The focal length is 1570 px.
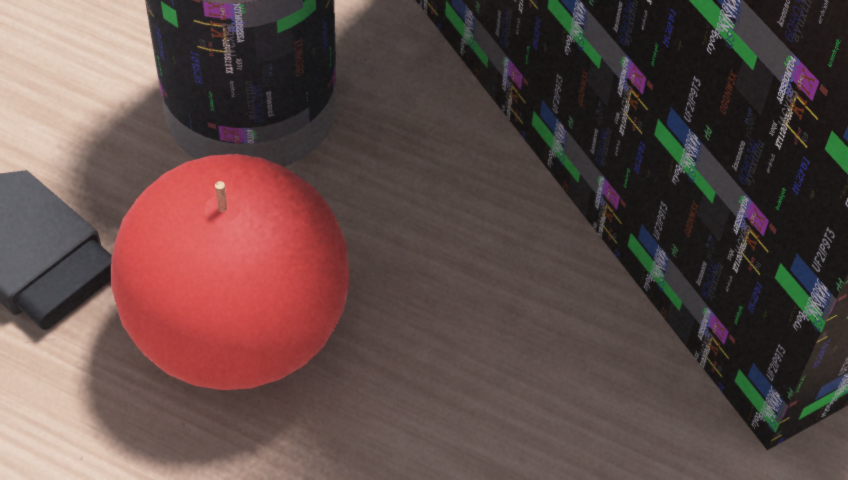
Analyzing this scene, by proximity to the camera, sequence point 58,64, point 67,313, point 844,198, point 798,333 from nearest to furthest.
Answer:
point 844,198 → point 798,333 → point 67,313 → point 58,64

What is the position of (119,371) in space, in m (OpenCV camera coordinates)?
(-0.088, 0.038, 0.450)

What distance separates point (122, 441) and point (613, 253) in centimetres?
15.7

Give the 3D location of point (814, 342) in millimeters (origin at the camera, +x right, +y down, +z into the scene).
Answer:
(98, 26, 393)

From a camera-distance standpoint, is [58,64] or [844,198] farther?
[58,64]

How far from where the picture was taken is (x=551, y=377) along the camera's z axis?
0.45 metres

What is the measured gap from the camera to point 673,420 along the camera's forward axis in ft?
1.47

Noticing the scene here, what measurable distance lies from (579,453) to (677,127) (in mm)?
97

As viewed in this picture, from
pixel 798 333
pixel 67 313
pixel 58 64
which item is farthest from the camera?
pixel 58 64

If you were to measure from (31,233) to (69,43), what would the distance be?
86mm

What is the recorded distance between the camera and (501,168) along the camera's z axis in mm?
496

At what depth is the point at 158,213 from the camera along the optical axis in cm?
41.3

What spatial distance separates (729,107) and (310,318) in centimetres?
12.2

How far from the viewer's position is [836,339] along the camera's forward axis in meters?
0.40

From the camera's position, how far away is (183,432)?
0.44m

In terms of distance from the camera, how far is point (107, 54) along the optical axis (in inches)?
20.42

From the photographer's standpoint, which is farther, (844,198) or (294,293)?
(294,293)

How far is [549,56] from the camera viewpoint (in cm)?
46.0

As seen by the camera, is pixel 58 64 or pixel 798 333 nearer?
pixel 798 333

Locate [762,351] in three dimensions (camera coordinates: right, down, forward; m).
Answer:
(0.091, 0.030, 0.419)

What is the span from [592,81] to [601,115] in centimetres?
1.0

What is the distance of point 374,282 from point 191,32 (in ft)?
0.30

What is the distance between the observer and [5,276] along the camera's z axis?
45.4cm
